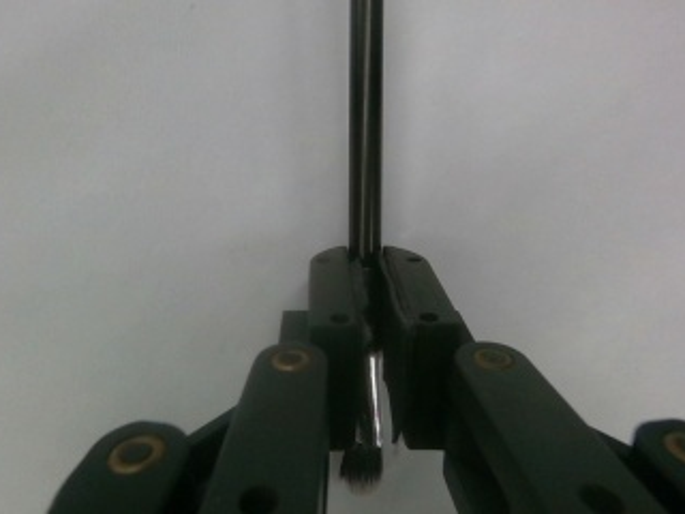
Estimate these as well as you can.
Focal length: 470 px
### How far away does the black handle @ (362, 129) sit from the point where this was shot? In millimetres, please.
Approximately 108 millimetres.

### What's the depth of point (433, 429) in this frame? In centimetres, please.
Approximately 7.9 centimetres.

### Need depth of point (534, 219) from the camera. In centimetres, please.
Approximately 12.9 centimetres.

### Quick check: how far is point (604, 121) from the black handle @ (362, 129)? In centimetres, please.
Approximately 7.5 centimetres.

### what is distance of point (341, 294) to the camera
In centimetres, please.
Approximately 8.3 centimetres.

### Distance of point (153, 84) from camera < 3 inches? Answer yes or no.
No.

